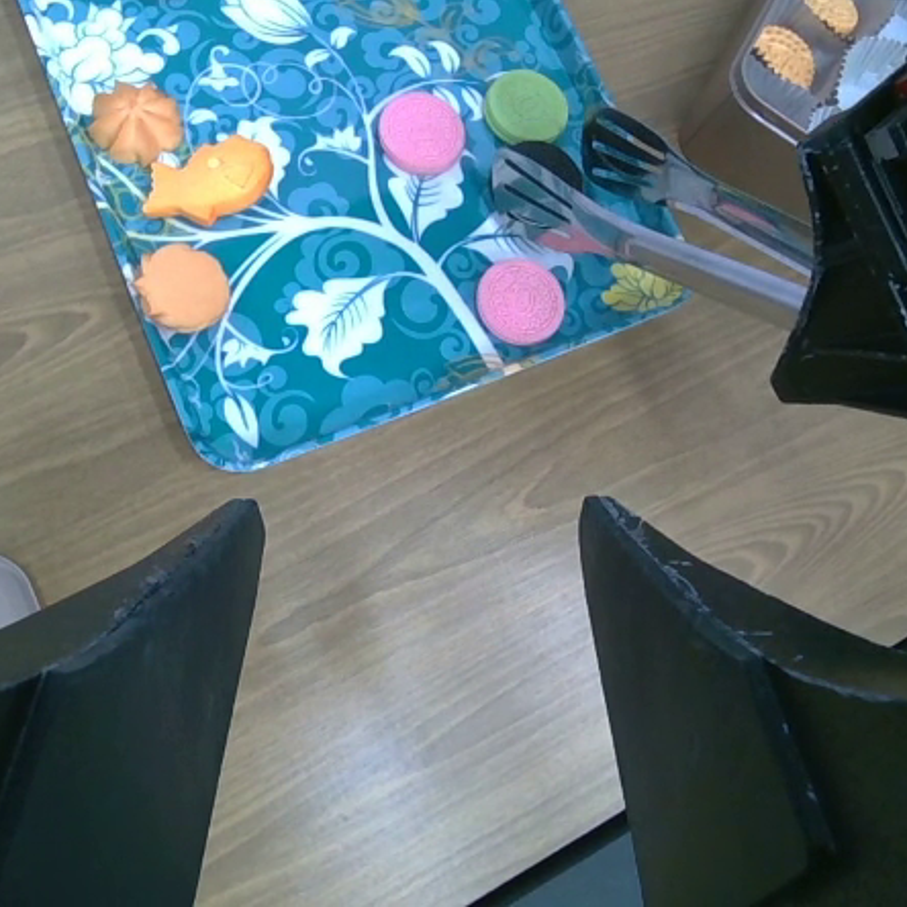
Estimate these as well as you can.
**Question:** Which half, top or bottom, does the tray at pixel [301, 27] occupy after the frame is given a three-quarter turn anticlockwise?
**Answer:** top

**Question:** In a horizontally flipped, selfie-style version of this photo, is the tray at pixel [301, 27] on the right or left?
**Answer:** right

